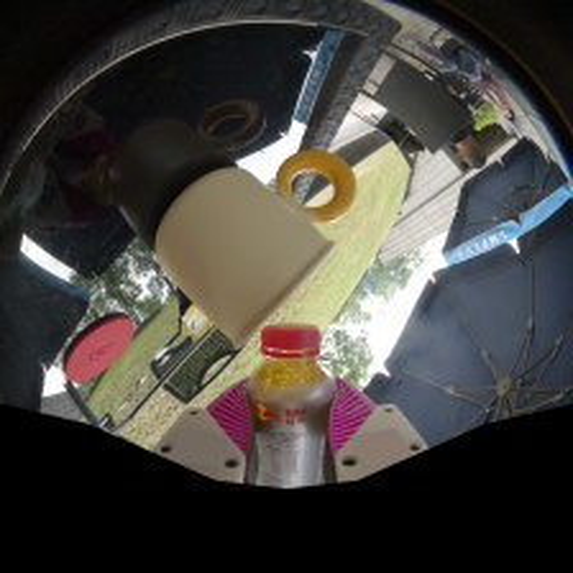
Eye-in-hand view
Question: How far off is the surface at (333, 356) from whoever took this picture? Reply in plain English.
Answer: Close to 4.65 metres.

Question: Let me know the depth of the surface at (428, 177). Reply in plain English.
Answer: I'd say 4.06 metres.

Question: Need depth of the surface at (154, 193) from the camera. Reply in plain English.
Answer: 0.08 metres, roughly.

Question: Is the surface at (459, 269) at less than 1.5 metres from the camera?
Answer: no

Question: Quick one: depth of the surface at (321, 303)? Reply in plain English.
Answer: It's about 4.47 metres away.

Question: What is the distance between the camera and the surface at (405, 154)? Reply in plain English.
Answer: 1.73 metres, roughly.

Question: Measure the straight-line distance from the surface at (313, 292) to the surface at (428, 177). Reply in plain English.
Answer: They're about 3.96 metres apart.

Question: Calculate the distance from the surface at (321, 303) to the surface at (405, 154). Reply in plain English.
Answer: Roughly 3.25 metres.

